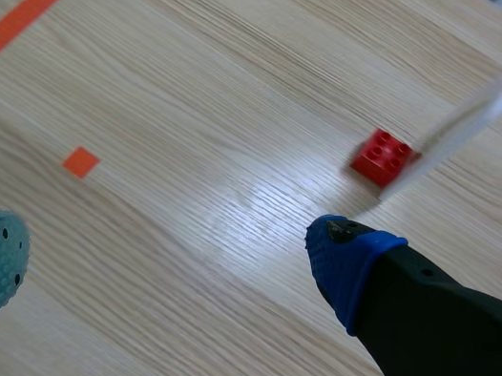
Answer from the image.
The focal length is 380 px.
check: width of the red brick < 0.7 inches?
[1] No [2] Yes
1
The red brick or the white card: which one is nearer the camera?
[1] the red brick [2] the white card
2
